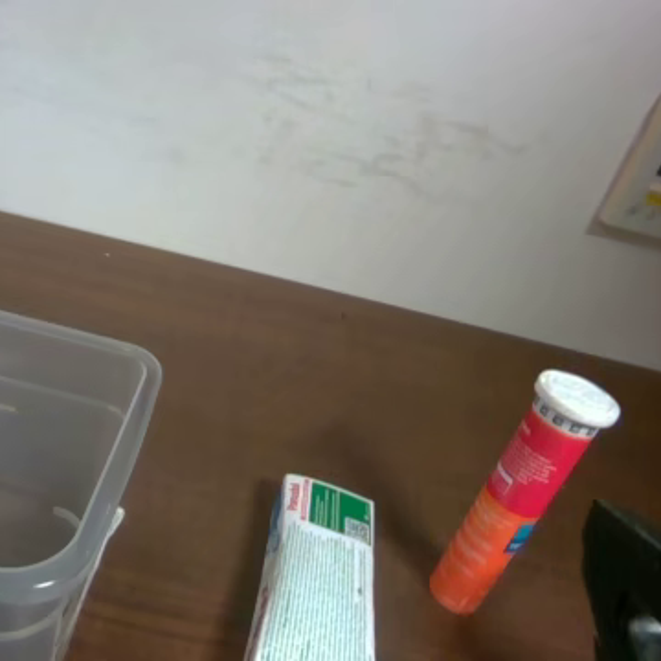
### How far the fingers are from the container near (x=573, y=412)?
Around 7.8 inches.

